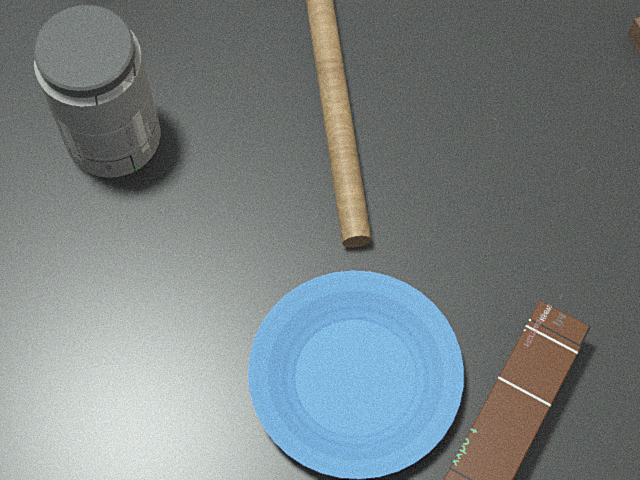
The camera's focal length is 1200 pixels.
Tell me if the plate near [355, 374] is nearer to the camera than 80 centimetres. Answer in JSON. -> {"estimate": false}
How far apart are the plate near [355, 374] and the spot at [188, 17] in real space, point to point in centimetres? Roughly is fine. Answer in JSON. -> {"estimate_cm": 37}
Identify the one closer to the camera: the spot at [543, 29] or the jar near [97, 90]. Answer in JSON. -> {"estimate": "jar near [97, 90]"}
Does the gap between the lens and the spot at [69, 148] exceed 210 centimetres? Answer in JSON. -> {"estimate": false}
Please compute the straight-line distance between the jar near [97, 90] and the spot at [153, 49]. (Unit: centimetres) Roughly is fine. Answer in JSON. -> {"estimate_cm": 19}
